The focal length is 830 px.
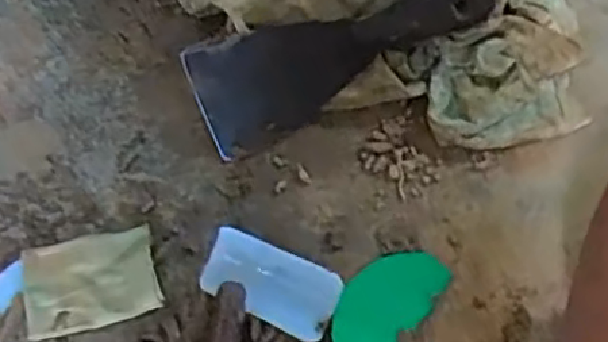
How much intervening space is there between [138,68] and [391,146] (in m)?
0.175

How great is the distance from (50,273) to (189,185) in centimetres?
9.6

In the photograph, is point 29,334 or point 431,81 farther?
point 431,81

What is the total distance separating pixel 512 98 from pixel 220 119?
0.179m

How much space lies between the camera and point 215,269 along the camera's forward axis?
0.466 meters

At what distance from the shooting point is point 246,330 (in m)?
0.461

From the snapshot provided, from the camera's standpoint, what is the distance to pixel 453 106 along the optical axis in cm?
51.9

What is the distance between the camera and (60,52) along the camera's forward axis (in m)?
0.544

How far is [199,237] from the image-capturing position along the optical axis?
1.588ft

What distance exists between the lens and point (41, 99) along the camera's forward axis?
52.8cm

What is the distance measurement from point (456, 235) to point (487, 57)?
114mm

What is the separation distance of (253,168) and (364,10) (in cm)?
11.9

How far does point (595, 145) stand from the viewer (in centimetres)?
51.1

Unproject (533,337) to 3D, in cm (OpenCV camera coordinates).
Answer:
(12.4, 9.0, 46.4)

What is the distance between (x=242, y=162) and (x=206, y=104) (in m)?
0.042

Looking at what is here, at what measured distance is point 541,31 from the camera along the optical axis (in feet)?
1.741

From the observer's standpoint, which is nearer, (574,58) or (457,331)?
(457,331)

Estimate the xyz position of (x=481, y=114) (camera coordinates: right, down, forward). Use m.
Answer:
(0.107, -0.035, 0.506)

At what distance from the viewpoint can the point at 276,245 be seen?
466 millimetres

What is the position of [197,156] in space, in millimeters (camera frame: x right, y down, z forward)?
(-66, -9, 513)
